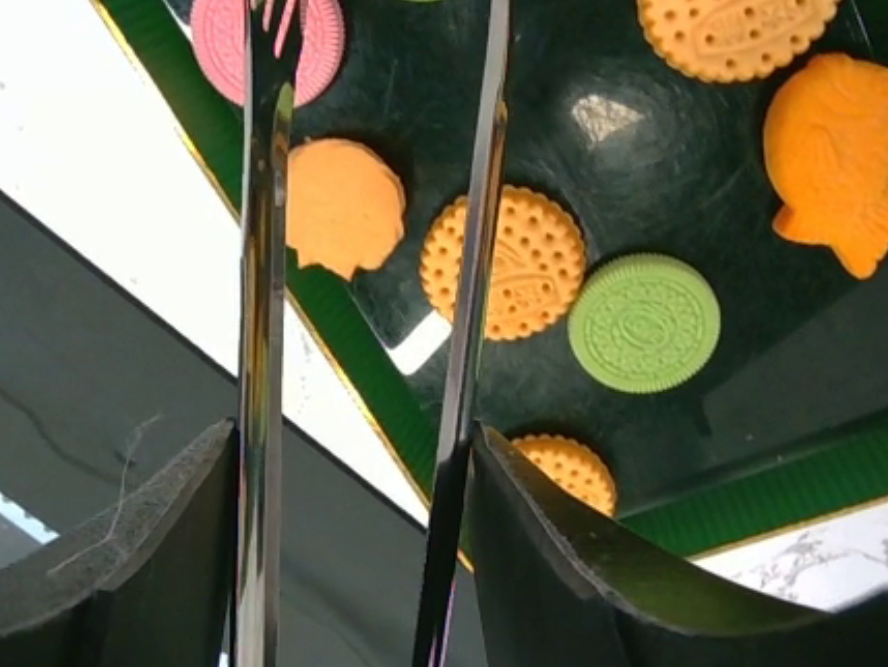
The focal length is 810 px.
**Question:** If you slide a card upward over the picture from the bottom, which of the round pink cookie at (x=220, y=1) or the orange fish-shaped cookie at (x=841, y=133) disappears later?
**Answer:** the round pink cookie

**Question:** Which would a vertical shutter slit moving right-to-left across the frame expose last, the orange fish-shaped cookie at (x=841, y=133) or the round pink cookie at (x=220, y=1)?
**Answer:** the round pink cookie

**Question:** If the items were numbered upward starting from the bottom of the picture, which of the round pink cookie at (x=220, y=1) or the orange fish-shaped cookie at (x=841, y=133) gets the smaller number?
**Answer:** the orange fish-shaped cookie

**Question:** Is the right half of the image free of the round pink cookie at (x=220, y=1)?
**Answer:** yes

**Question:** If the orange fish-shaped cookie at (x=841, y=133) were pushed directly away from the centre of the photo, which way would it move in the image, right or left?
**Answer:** right

